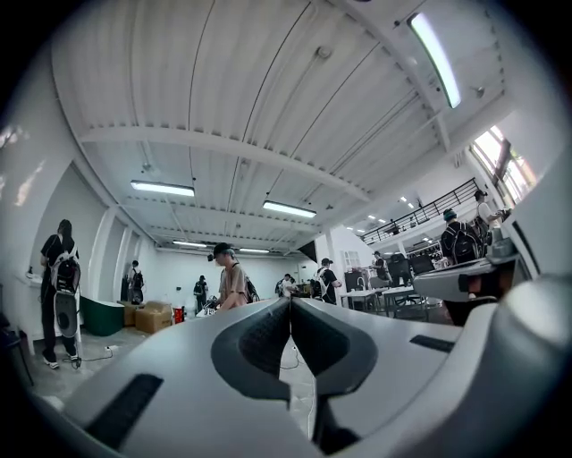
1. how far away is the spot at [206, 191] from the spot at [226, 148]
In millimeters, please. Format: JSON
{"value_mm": 1304}
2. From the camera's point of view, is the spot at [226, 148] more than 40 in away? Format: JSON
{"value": true}
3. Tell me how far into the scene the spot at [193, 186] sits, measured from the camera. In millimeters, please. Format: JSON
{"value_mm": 2184}
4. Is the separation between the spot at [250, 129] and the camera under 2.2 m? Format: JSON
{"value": true}
